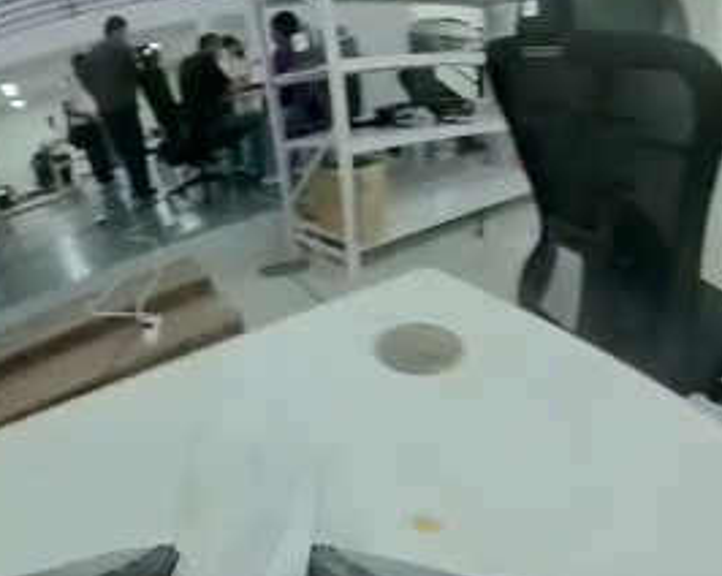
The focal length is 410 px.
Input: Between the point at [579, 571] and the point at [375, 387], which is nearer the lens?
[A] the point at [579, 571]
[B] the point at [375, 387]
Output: A
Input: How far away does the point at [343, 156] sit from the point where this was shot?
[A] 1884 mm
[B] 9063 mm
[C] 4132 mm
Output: A
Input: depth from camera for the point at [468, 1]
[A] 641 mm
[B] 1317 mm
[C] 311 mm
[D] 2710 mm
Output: D
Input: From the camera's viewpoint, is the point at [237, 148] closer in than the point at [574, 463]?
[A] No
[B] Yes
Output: A
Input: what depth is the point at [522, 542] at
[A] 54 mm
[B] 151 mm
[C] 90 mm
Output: B
